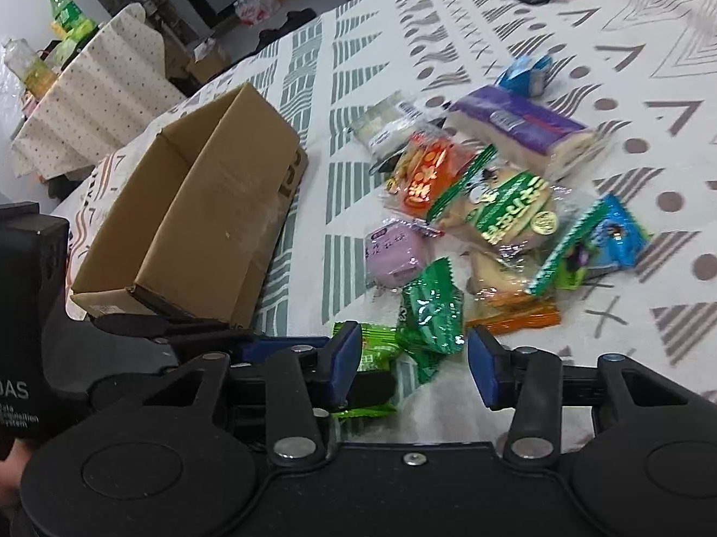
Q1. How much jaw opening does the bright green packet at 431,303 require?
[a] 1.8 centimetres
[b] 3.1 centimetres
[c] 1.0 centimetres
A1. [b] 3.1 centimetres

Q2. Give the true size of the bright green packet at 431,303 along its longest axis.
[a] 0.9 centimetres
[b] 1.5 centimetres
[c] 2.6 centimetres
[d] 4.4 centimetres
A2. [d] 4.4 centimetres

Q3. distance from camera to the patterned bedspread at 675,54?
[a] 25.8 centimetres
[b] 13.8 centimetres
A3. [a] 25.8 centimetres

Q4. What is the distance between the camera and the bright green packet at 431,303?
[a] 36.5 centimetres
[b] 19.7 centimetres
A4. [b] 19.7 centimetres

